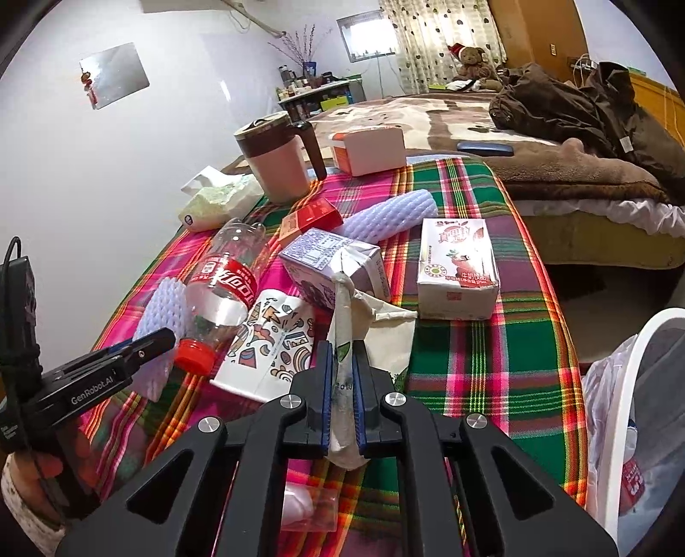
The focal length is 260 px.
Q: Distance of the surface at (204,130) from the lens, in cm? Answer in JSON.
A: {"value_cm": 133.7}
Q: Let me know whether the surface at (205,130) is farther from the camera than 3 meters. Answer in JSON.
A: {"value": false}
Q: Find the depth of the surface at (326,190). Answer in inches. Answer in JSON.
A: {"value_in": 14.5}
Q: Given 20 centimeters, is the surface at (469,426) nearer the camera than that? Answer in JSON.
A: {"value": true}
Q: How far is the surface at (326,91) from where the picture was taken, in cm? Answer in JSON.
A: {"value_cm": 197.4}
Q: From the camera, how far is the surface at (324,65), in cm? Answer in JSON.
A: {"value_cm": 193.9}
